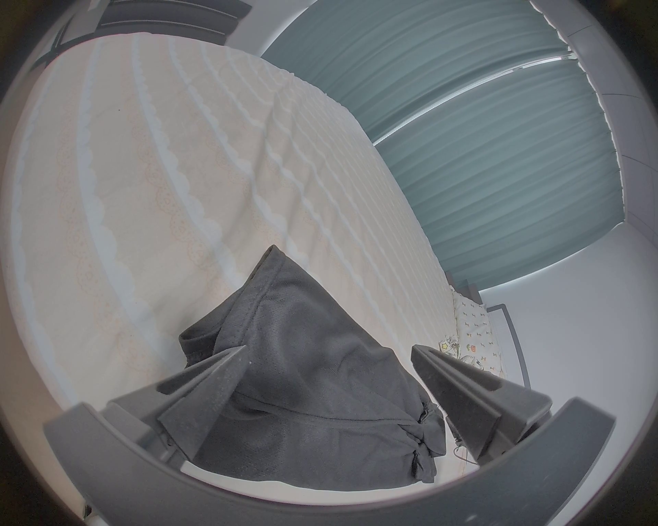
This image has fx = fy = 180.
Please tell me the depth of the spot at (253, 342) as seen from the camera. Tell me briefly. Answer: The depth is 11.5 cm.
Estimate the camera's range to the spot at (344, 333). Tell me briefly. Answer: Roughly 19.7 cm from the viewpoint.
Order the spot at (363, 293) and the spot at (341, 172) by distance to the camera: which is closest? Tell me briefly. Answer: Going with the spot at (363, 293).
